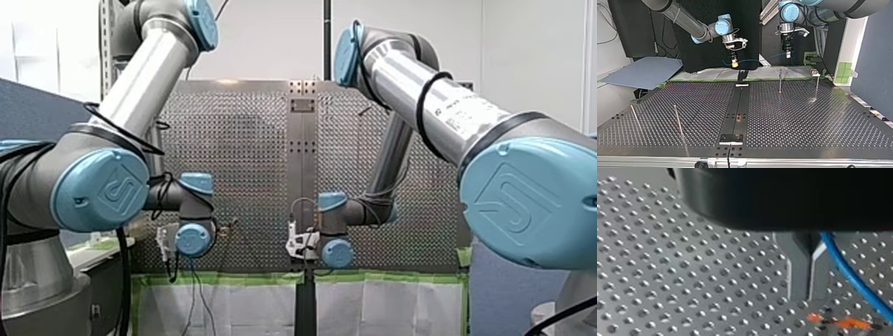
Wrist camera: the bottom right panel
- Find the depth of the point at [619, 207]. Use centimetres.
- 50.0 cm
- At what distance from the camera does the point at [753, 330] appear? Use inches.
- 16.5 in
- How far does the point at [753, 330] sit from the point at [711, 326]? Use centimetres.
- 3.8 cm
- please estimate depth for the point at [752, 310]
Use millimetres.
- 430 mm
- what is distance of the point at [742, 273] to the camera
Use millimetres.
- 454 mm
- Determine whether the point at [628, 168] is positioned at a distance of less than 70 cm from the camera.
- yes
